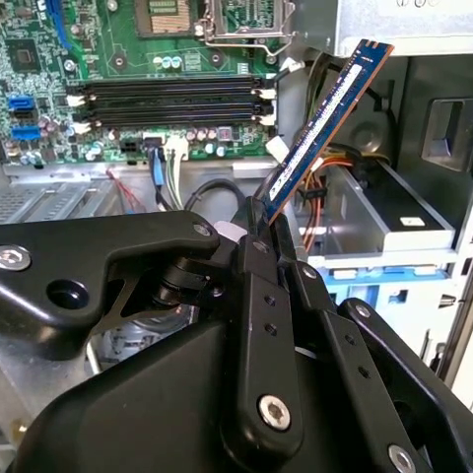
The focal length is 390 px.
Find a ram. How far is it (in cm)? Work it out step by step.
Location: (324, 127)
Endpoints: (265, 210), (378, 42)
Apparent size = sqrt((378 - 265)^2 + (210 - 42)^2) = 202 px
Real size ≈ 7.0 cm
Distance = focal length * real size / apparent size = 390 * 7.0 / 202 = 13.5 cm
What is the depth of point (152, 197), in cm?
36.9
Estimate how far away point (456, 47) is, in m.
0.175
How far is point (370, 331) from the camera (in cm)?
10.7
